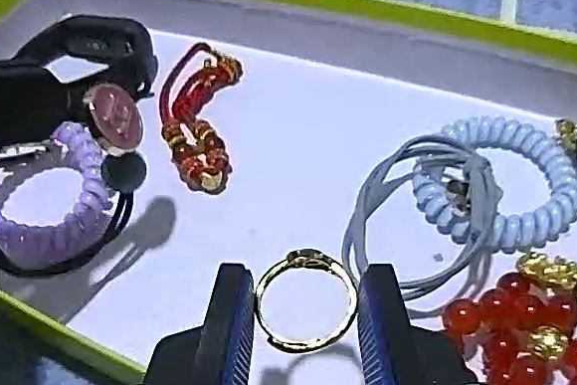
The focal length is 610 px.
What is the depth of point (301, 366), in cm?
15.7
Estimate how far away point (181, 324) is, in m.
0.168
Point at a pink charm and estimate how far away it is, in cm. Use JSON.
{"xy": [116, 115], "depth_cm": 16.6}
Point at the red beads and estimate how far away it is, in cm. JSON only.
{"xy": [524, 344], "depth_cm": 13.7}
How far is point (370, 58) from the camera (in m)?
0.236
